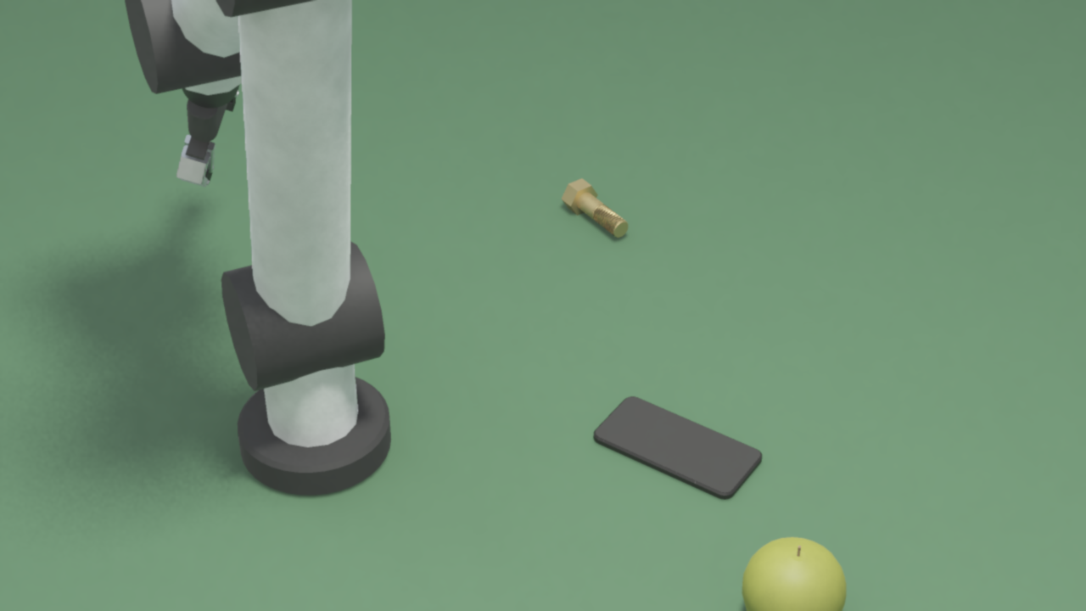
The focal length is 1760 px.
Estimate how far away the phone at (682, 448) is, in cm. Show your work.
Real size ≈ 14.3 cm
Edges: (608, 416), (748, 478)
Size in pixels = √((748 − 608)² + (478 − 416)²) = 153 px
Depth = focal length × real size / size in pixels = 1760 × 14.3 / 153 = 164.5 cm
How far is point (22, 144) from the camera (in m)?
1.969
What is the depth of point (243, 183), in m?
1.910
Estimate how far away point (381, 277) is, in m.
1.780
